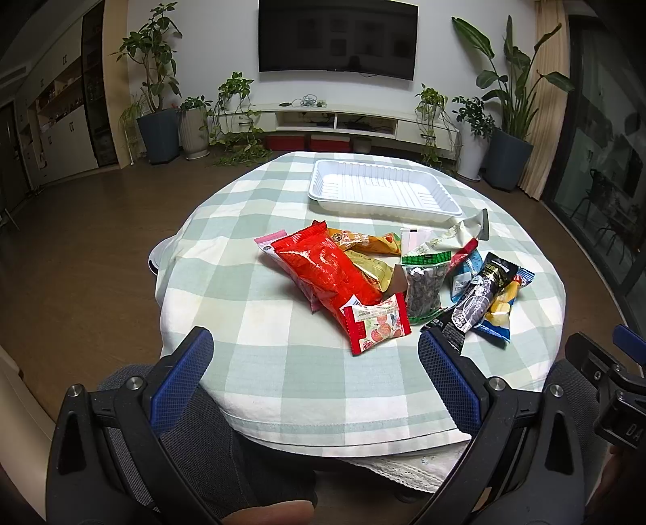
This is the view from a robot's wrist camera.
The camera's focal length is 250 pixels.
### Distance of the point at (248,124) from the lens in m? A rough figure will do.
2.1 meters

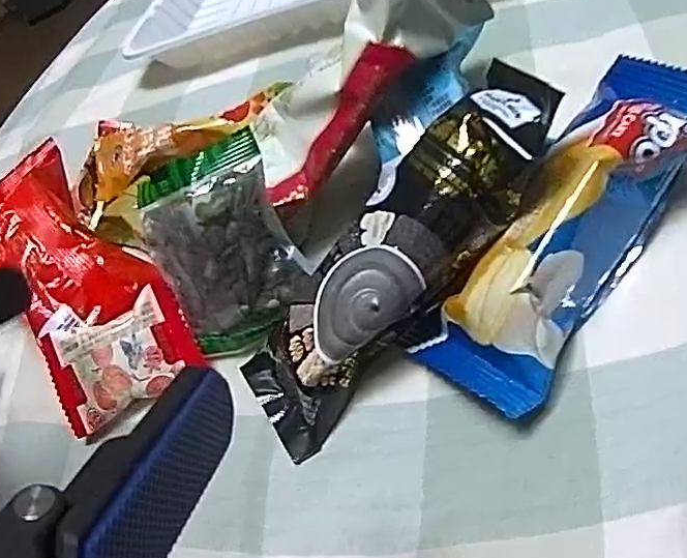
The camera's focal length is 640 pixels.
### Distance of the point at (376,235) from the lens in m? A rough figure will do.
0.2 meters

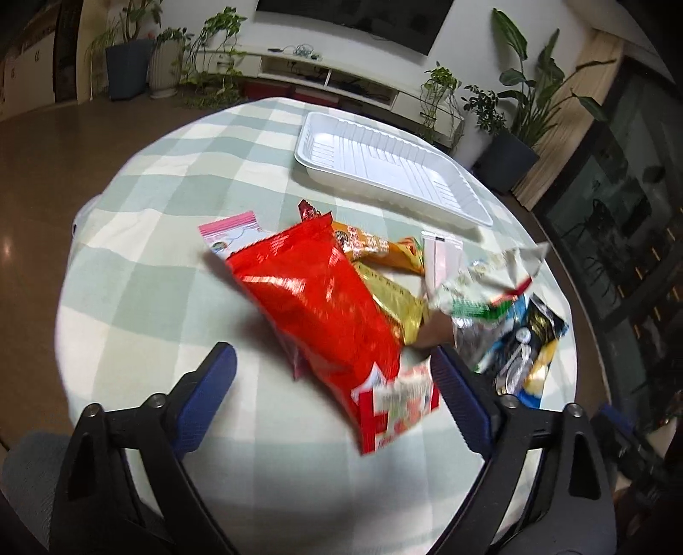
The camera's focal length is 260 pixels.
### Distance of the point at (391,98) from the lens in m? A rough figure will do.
1.8 meters

